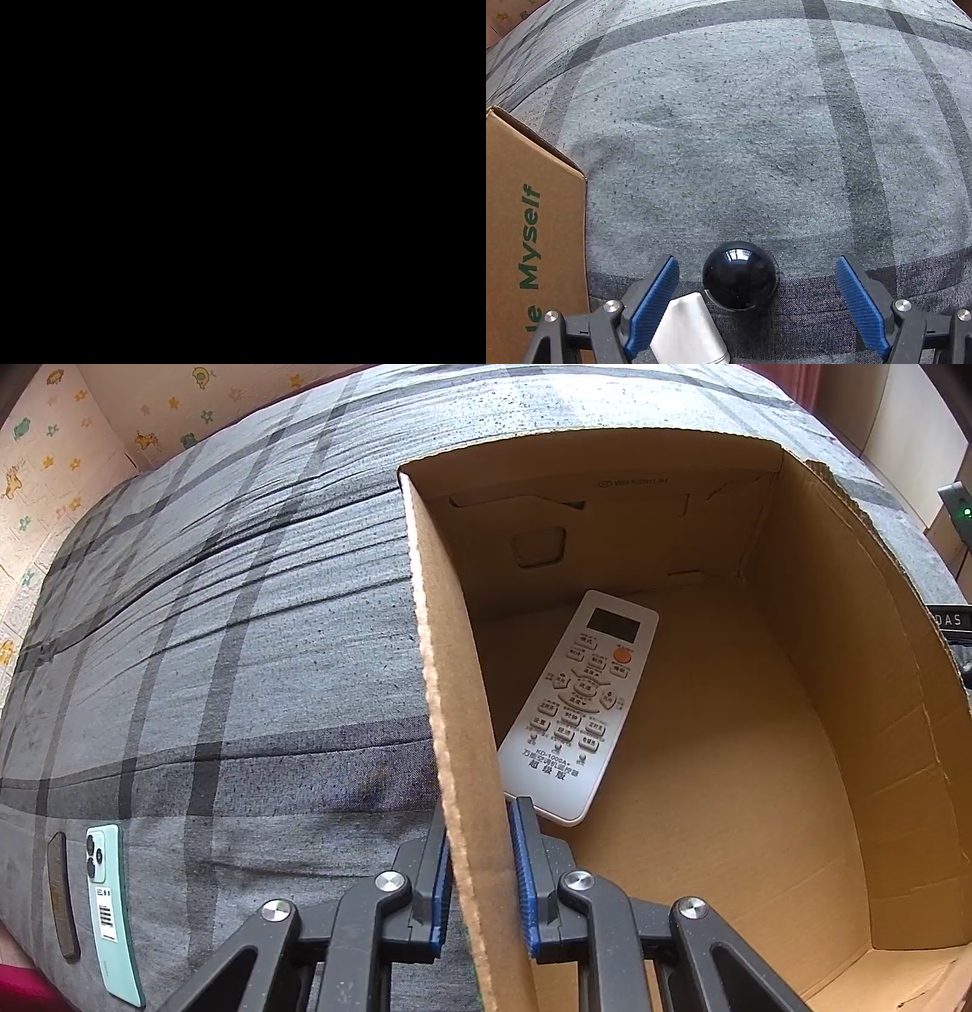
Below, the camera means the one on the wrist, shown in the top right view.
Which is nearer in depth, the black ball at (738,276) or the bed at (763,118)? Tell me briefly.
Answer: Closer: the black ball
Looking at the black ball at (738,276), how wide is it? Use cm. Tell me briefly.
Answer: It measures about 3.7 cm.
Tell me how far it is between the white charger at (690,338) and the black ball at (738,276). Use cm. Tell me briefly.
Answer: I get 5.2 cm.
